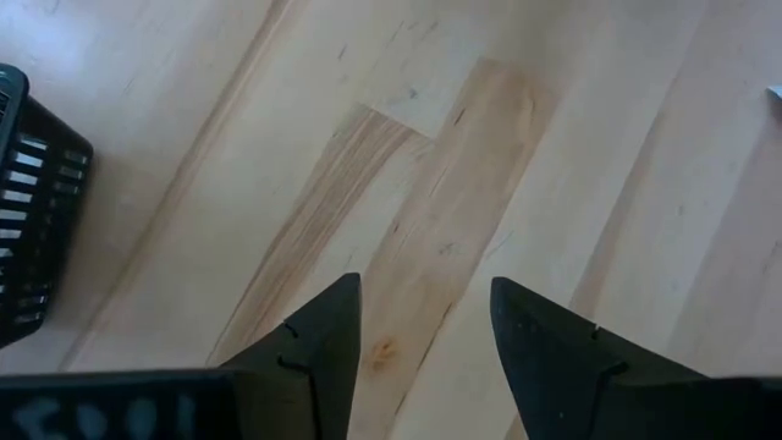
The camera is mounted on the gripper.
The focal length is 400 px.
My fingers vs the black basket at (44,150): how far apart, left to right?
Answer: For the black basket: 14.4 cm left.
The black basket: still ahead of the fingertips after they advance 10 cm in the direction they face? Yes or no?
Answer: no
Camera frame question: should the TCP go up or down to point at the black basket?
Answer: It has to go up to point at the black basket.
